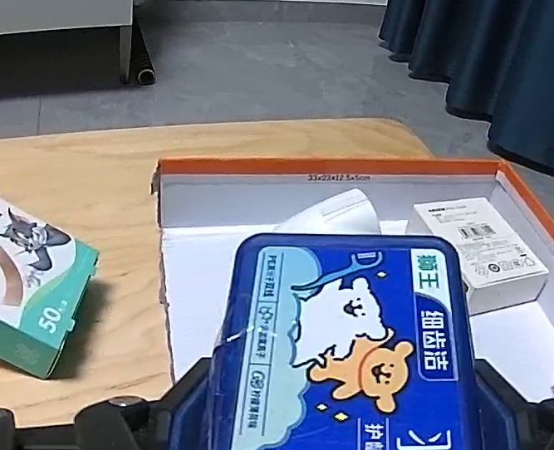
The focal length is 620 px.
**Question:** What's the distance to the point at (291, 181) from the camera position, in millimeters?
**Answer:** Looks like 321 millimeters.

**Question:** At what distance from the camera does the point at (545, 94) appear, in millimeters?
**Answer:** The camera is 1003 millimeters from the point at (545, 94).

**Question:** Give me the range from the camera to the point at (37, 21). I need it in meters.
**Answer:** The point at (37, 21) sits about 0.941 meters away.

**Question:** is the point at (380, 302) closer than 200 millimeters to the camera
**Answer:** Yes.

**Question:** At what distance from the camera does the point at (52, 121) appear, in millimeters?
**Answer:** 1012 millimeters or so.

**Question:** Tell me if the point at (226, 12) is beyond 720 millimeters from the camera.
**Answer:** Yes.

